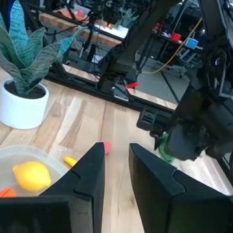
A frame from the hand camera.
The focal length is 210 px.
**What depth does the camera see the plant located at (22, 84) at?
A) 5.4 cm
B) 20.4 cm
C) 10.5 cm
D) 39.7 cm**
D

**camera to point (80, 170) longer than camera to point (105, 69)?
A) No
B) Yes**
A

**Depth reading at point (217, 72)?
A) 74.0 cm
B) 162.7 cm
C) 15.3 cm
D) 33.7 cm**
D

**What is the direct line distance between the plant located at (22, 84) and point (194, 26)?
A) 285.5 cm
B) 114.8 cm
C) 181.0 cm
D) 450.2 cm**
D

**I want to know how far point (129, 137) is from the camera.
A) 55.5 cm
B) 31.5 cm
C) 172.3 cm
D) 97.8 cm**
A

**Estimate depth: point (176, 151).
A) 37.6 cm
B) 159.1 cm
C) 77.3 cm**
A

